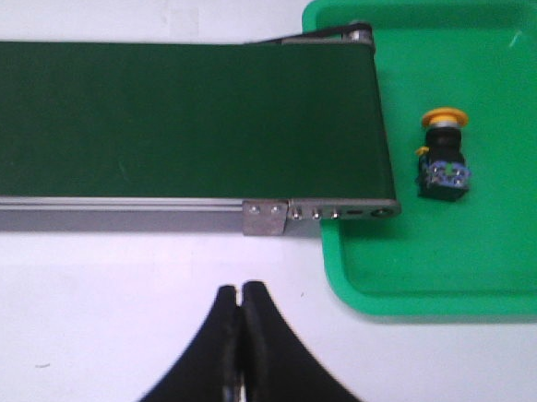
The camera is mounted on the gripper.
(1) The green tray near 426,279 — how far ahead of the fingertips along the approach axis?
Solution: 217 mm
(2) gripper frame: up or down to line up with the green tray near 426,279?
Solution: down
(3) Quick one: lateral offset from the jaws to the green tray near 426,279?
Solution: right: 143 mm
